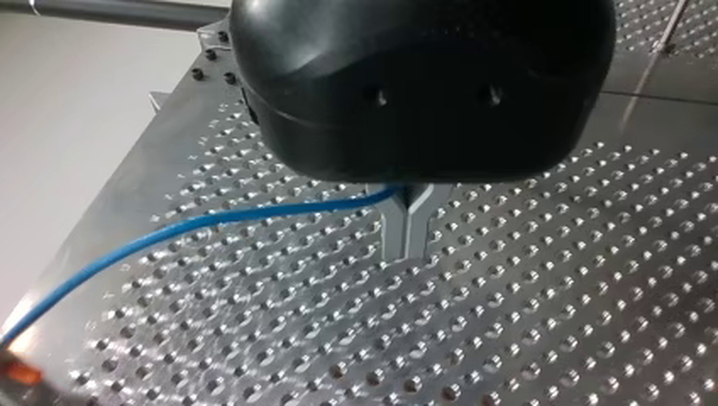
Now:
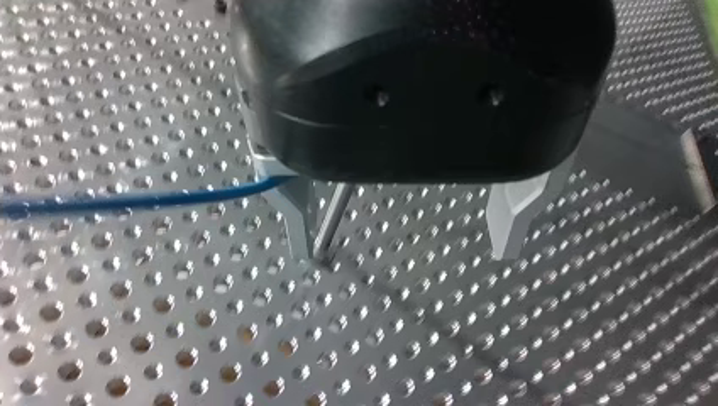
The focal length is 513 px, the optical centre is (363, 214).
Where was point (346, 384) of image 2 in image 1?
out of view
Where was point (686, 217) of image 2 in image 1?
out of view
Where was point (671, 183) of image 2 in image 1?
out of view
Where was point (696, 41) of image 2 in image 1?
out of view
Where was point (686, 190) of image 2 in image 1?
out of view
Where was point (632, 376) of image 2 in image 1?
out of view
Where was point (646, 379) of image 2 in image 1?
out of view
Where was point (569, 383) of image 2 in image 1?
out of view
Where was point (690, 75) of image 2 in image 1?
out of view
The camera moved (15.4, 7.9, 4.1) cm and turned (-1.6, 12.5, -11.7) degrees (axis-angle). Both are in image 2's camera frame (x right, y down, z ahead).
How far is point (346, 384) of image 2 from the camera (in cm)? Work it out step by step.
Same point in image 1: out of view, so can't triangulate
Depth by eye ≈ 24.0 cm
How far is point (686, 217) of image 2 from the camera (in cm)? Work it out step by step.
Same point in image 1: out of view, so can't triangulate
Depth by eye ≈ 40.1 cm
